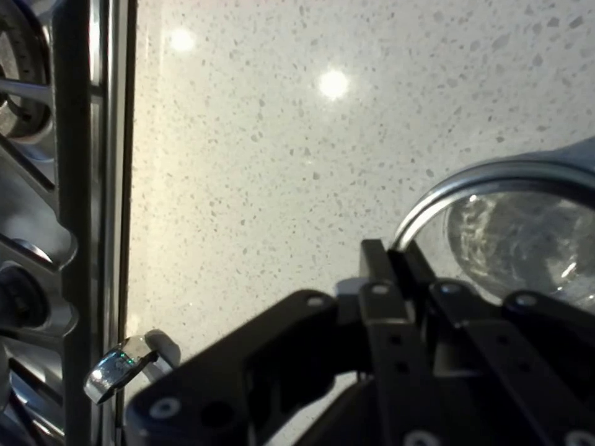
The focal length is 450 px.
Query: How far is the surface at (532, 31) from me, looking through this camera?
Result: 18.5 cm
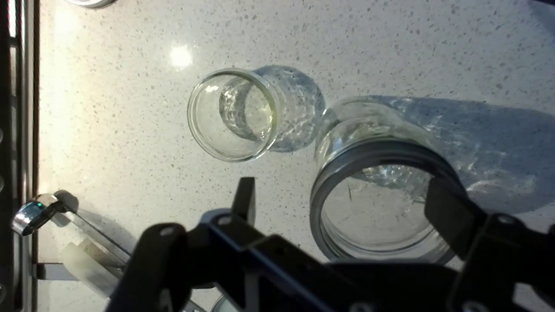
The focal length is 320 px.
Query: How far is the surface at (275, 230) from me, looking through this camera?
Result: 38.7 cm
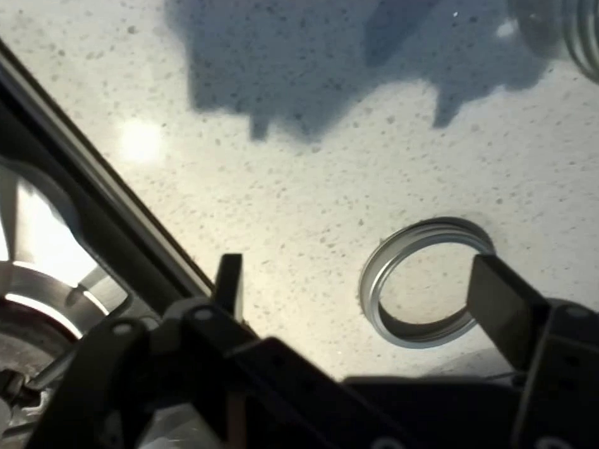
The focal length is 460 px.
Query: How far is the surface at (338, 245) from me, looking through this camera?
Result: 28.2 cm
